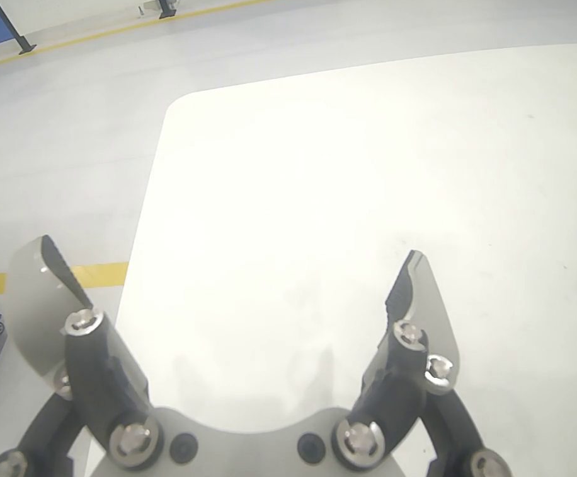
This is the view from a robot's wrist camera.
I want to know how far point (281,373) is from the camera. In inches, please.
10.2 in
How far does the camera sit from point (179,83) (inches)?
75.4 in
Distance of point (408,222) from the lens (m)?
0.337 m
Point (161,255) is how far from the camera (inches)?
13.1 in
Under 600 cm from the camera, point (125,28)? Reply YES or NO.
YES
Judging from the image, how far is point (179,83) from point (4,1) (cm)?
225.2 cm
